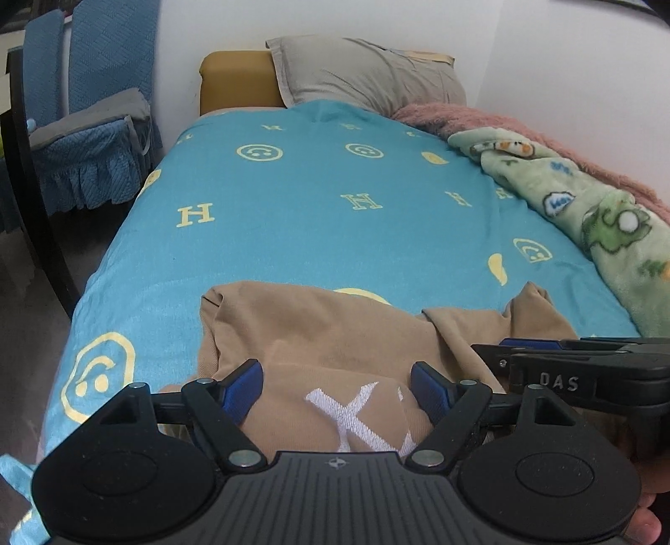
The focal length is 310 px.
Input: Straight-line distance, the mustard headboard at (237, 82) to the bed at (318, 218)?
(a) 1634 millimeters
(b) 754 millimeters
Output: (b)
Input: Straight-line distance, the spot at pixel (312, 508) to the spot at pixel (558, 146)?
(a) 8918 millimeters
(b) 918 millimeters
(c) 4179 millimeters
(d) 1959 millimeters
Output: (b)
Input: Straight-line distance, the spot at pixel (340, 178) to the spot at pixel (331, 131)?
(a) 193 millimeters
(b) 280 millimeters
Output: (b)
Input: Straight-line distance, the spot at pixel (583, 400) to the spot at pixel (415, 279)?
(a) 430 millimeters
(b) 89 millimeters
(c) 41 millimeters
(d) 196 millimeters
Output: (d)
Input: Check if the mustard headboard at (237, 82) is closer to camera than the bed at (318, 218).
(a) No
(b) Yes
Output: (a)
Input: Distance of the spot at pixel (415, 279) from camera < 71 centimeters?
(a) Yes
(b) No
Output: (a)
